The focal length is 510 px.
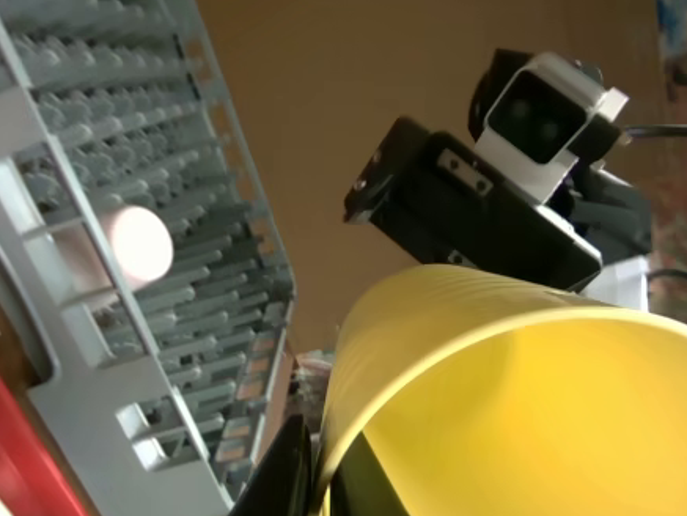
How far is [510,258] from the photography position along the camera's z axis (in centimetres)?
28.5

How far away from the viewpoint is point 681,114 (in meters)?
2.460

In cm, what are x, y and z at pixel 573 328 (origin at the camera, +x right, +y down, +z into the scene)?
(4.7, 1.4, 10.6)

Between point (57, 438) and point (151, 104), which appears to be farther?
point (151, 104)

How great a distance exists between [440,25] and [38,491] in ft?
2.818

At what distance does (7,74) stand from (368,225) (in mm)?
736

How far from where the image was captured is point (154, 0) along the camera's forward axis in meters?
0.642

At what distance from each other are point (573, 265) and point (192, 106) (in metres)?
0.579

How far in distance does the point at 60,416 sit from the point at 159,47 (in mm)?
504

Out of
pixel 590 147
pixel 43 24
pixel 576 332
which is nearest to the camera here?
pixel 576 332

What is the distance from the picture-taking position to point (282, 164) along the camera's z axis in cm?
95.2

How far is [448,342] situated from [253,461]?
0.440 m

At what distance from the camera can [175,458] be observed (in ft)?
1.258

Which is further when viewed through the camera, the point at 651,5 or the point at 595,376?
the point at 651,5

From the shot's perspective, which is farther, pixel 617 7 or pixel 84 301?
pixel 617 7

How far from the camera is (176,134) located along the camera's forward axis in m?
0.674

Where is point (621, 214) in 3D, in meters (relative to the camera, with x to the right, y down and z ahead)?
(0.186, -0.029, 0.345)

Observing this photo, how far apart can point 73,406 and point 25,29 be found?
0.320m

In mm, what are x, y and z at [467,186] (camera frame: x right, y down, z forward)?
(71, -41, 294)

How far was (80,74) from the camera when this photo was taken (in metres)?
0.449

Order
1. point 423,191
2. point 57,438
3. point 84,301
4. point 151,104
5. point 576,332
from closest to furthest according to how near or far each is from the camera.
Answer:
1. point 576,332
2. point 423,191
3. point 84,301
4. point 57,438
5. point 151,104

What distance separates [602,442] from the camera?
0.107m

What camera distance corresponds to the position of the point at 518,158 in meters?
0.276
